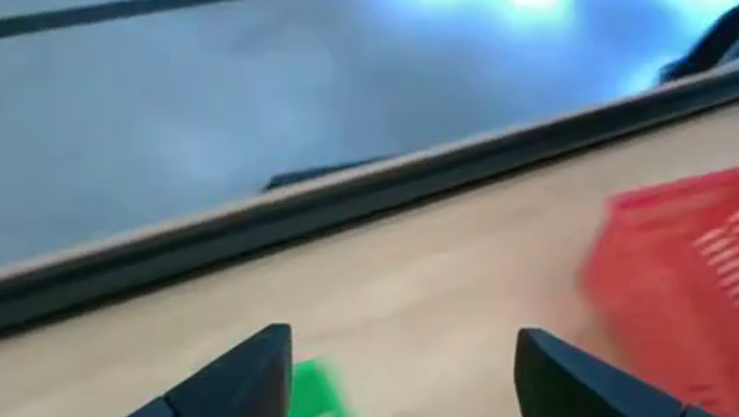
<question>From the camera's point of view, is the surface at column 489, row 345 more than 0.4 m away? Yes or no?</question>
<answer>No</answer>
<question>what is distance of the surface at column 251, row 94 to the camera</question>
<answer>Looks like 150.9 cm.</answer>
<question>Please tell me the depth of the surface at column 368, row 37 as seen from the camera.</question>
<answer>Estimated at 174.7 cm.</answer>
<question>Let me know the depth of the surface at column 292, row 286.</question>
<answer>29.1 cm from the camera.</answer>
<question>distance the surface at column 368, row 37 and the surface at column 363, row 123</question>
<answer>Around 34.9 cm.</answer>
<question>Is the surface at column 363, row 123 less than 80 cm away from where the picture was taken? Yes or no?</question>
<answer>No</answer>
